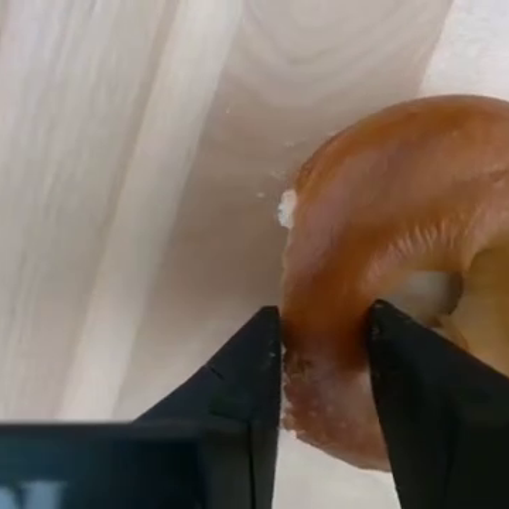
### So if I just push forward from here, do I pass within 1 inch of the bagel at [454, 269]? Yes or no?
no

